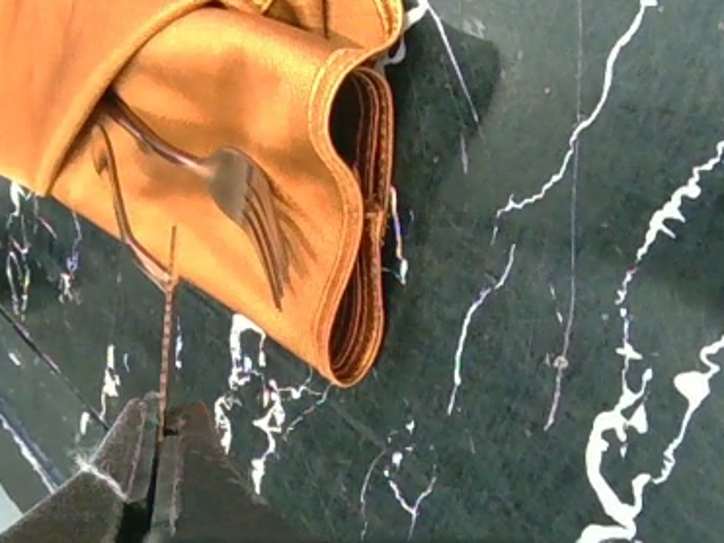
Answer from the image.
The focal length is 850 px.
Query: distance from camera to point (545, 344)?
Result: 220 mm
Query: So how far away from us is point (125, 270) in this picture?
Result: 343 mm
Query: camera to point (330, 305) distance pls
Result: 239 mm
